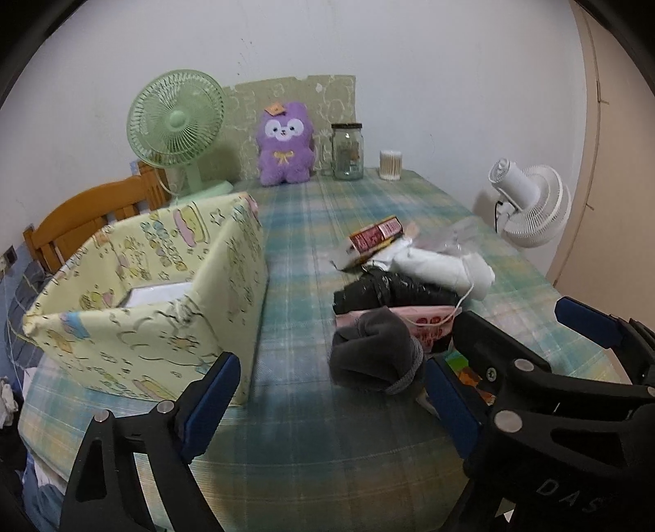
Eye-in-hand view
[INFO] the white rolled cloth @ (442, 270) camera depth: 19.0 cm.
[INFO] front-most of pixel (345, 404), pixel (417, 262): Pixel (345, 404).
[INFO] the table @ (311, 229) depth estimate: 37.6 cm.
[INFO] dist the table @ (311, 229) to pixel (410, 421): 29.4 cm.
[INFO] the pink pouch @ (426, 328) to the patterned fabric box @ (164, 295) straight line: 26.4 cm.
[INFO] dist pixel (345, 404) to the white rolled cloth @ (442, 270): 12.8 cm.
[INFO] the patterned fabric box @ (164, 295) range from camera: 23.8 cm.
